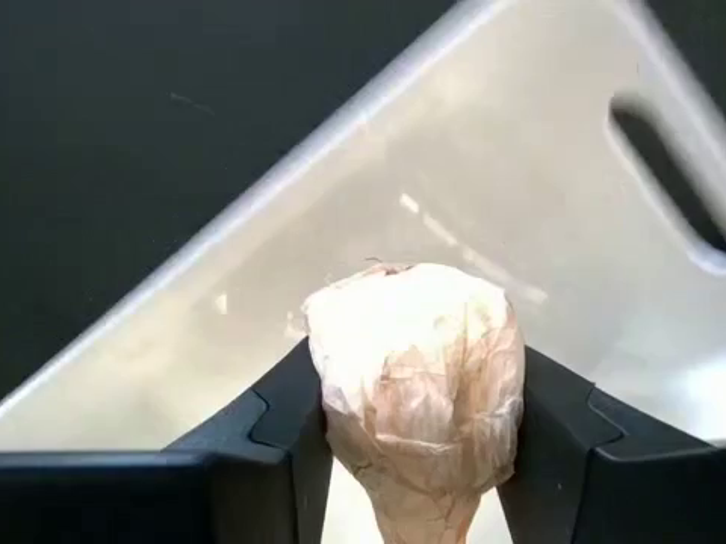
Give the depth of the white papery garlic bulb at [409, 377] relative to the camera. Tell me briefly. The z-distance from the camera to the white papery garlic bulb at [409, 377] is 7.5 centimeters.
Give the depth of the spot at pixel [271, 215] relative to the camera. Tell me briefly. The z-distance from the camera to the spot at pixel [271, 215] is 19.9 centimeters.
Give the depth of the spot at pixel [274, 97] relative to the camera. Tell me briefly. The z-distance from the camera to the spot at pixel [274, 97] is 19.6 centimeters.
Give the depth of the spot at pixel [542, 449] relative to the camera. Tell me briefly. The z-distance from the camera to the spot at pixel [542, 449] is 7.1 centimeters.
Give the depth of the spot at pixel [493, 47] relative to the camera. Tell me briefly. The z-distance from the camera to the spot at pixel [493, 47] is 18.4 centimeters.
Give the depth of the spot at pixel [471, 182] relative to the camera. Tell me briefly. The z-distance from the camera to the spot at pixel [471, 182] is 17.6 centimeters.
